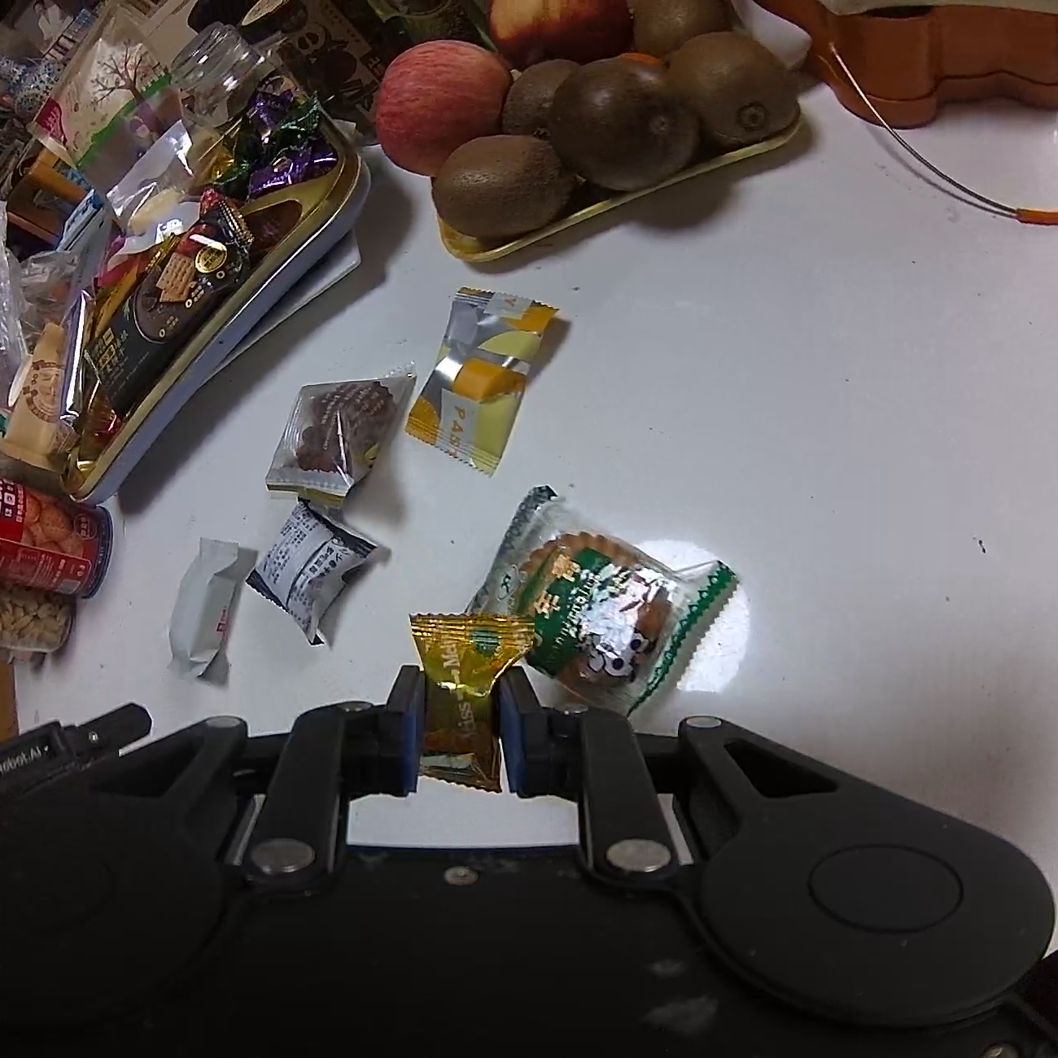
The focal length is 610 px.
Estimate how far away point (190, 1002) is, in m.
0.034
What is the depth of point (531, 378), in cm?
25.0
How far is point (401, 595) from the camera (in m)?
0.260
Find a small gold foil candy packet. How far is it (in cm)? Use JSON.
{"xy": [465, 652], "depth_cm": 14.7}
